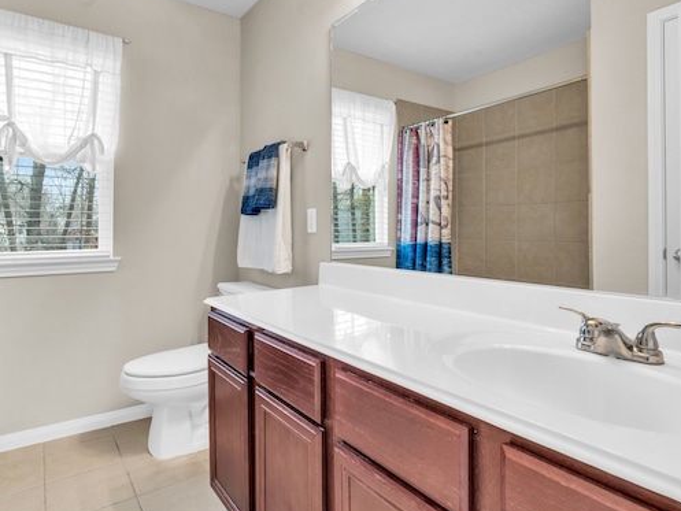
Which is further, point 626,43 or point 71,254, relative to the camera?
point 71,254

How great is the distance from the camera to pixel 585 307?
1115 millimetres

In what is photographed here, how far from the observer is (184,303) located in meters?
2.66

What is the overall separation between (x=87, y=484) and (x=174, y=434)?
1.37 ft

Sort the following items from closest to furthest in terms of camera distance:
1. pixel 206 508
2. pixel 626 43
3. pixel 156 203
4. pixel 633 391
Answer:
pixel 633 391
pixel 626 43
pixel 206 508
pixel 156 203

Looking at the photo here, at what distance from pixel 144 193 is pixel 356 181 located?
4.47 feet

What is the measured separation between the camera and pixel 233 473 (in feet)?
4.89

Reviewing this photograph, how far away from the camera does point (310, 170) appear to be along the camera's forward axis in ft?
7.16

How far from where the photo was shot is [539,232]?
1.26 m

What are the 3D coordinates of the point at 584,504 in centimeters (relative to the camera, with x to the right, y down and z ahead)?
(32, 33, 58)

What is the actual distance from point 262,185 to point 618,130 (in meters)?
1.64

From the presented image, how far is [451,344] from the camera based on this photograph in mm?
1044

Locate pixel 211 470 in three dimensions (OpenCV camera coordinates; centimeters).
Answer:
(-51, 85, 167)

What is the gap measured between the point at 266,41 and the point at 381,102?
1185 millimetres

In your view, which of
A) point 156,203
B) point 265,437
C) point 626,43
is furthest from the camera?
point 156,203

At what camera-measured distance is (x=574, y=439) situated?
58cm

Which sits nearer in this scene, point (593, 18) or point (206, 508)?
point (593, 18)

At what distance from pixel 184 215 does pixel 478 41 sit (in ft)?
6.35

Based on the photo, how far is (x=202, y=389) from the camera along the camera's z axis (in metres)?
2.05

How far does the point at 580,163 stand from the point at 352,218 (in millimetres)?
957

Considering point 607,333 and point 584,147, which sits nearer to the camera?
point 607,333

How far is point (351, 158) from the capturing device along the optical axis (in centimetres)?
192

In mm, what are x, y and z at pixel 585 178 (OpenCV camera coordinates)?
(638, -201, 1151)
